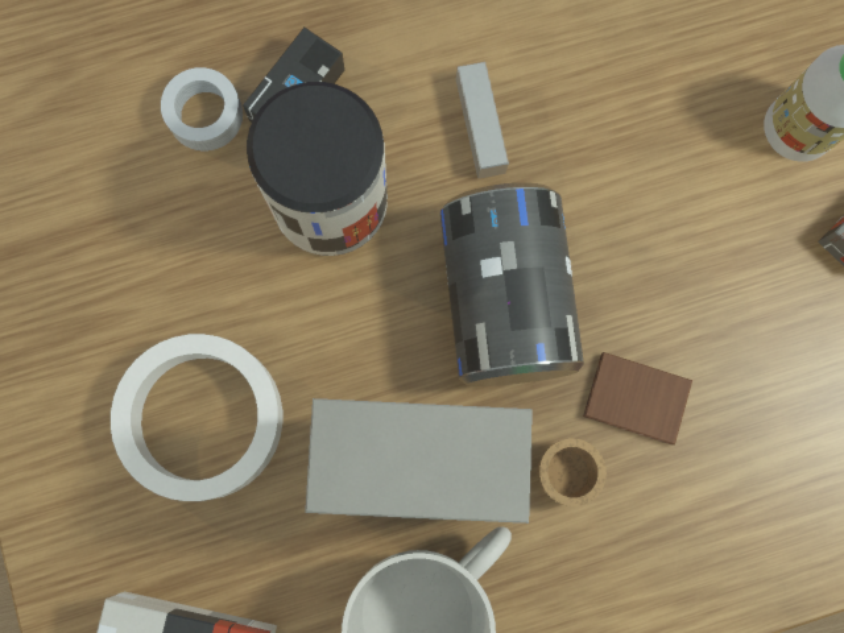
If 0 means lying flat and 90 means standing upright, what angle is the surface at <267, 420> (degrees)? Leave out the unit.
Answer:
0
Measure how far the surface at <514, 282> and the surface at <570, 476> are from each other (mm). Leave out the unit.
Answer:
135
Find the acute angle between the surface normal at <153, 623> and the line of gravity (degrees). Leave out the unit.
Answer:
0
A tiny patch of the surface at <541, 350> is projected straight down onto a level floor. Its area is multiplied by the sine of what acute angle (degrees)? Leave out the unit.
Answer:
77
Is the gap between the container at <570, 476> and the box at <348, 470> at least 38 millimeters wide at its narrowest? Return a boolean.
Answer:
false
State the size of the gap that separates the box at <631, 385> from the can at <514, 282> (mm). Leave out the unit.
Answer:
22
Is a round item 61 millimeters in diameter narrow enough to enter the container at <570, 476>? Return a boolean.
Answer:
false
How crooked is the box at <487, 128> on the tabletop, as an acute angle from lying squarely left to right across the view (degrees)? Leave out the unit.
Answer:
78
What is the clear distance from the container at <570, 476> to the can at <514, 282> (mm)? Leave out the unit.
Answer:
38
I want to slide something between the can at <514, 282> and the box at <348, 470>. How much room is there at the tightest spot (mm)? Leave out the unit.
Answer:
21
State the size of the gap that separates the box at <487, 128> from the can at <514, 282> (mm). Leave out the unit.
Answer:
25
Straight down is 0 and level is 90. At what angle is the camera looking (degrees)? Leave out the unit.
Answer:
9
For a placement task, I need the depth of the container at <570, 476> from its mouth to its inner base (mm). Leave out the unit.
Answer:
22
